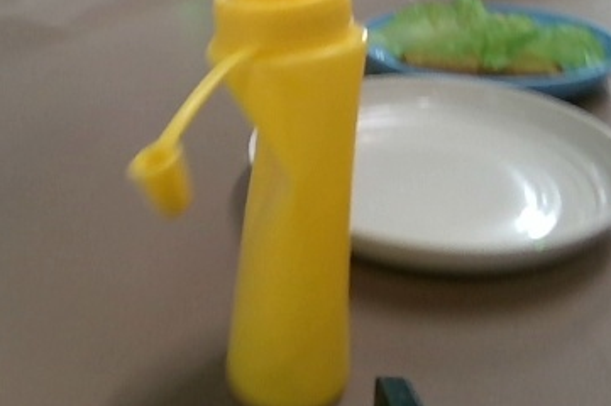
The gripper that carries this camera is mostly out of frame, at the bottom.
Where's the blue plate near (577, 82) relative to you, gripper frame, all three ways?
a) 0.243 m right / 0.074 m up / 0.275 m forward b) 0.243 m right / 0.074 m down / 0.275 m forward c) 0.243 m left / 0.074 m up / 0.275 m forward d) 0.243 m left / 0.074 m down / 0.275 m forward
a) 0.243 m right / 0.074 m up / 0.275 m forward
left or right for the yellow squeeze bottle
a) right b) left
a) right
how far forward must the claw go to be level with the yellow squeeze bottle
0.011 m
